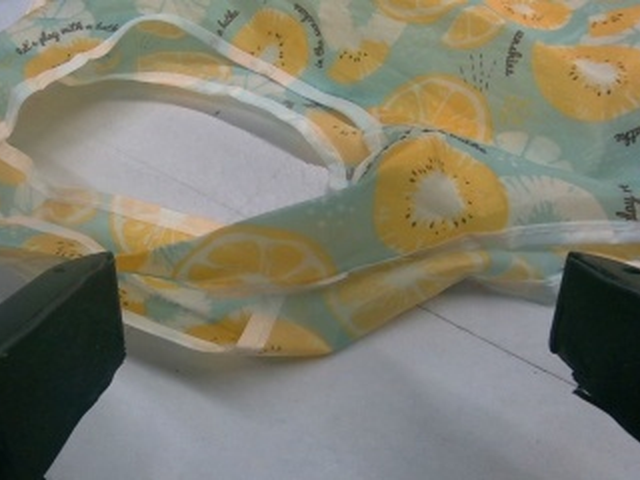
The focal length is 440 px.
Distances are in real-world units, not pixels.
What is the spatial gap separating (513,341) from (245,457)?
0.092m

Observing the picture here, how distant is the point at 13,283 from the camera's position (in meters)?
0.168

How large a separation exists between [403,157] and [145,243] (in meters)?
0.094

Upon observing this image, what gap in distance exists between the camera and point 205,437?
0.432 ft

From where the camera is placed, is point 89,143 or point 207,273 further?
point 89,143

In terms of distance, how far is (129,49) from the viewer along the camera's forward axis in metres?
0.217

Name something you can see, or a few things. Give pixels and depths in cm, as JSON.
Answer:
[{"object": "bag", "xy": [433, 201], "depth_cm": 13.1}]

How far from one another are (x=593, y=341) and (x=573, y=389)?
6.4 cm

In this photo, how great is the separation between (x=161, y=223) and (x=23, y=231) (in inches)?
1.74

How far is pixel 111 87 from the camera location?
0.758ft

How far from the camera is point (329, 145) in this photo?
18.5 cm

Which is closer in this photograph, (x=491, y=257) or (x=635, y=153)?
(x=491, y=257)

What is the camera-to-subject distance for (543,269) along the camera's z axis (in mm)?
144

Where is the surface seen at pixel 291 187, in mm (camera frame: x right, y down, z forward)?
(-13, -22, 184)

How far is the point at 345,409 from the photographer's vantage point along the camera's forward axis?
134 millimetres

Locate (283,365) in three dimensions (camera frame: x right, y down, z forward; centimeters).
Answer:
(-1.2, 4.1, 14.2)

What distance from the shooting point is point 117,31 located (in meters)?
0.209

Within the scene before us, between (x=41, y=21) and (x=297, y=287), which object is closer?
(x=297, y=287)
